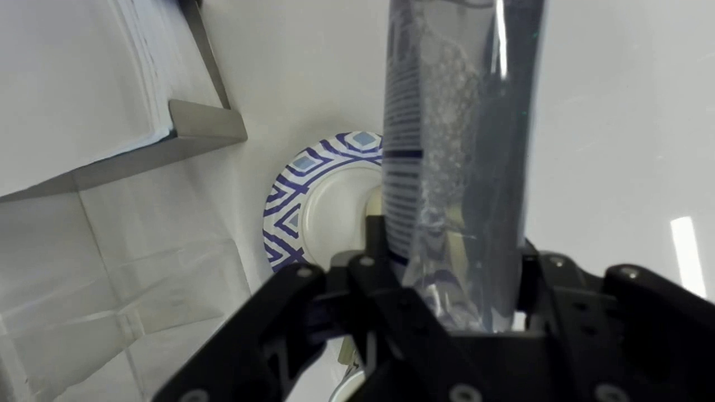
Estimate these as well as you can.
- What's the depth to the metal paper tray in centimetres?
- 26.4 centimeters, roughly.
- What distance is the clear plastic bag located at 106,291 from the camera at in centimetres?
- Around 37.7 centimeters.
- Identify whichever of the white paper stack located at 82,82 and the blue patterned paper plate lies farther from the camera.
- The blue patterned paper plate sits farther back.
